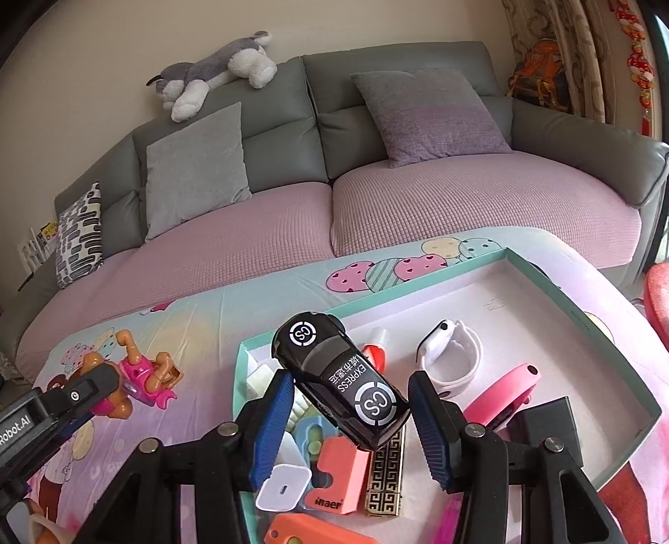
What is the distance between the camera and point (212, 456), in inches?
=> ~2.4 inches.
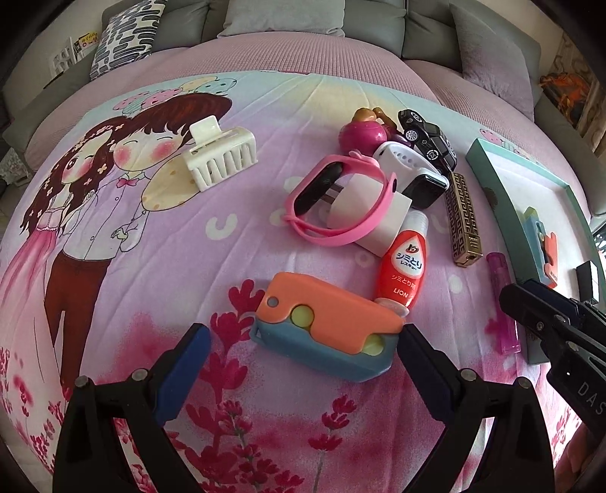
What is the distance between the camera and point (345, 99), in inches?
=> ~8.8 inches.
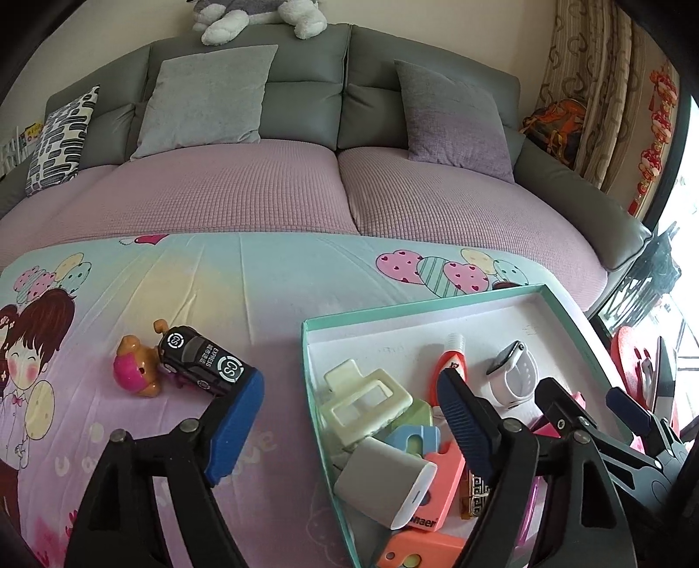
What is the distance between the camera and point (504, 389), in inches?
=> ~7.1 inches.
